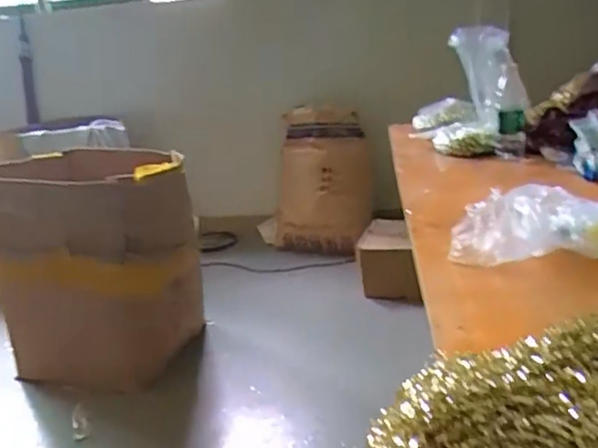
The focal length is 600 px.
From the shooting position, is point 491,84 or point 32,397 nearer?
point 491,84

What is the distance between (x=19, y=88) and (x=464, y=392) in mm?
2462

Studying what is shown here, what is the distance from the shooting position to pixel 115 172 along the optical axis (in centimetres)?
153.4

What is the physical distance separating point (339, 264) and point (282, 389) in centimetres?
88.1

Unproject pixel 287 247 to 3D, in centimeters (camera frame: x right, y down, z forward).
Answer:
(-5.0, 10.2, 261.6)

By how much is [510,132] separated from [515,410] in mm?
1098

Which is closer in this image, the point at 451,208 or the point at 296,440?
the point at 451,208

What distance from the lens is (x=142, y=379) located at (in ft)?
5.588

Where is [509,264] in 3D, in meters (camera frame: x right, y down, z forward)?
(0.295, 0.057, 0.835)

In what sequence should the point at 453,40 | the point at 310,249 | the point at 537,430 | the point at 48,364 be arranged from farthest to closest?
1. the point at 310,249
2. the point at 48,364
3. the point at 453,40
4. the point at 537,430

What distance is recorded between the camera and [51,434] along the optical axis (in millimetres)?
1539

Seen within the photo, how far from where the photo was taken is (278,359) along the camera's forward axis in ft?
6.078

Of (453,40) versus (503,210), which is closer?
(503,210)

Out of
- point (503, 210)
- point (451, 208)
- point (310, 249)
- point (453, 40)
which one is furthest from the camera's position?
point (310, 249)

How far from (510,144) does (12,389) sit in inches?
60.26

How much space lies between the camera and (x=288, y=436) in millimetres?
1471

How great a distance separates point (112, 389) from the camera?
169.7 centimetres

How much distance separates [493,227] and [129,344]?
1.237 meters

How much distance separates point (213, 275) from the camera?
245.3cm

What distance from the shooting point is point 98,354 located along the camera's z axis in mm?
1771

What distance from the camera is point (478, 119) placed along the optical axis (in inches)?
62.43

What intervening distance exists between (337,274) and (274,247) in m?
0.366

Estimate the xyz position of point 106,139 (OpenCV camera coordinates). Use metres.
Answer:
(-0.716, -0.315, 2.219)
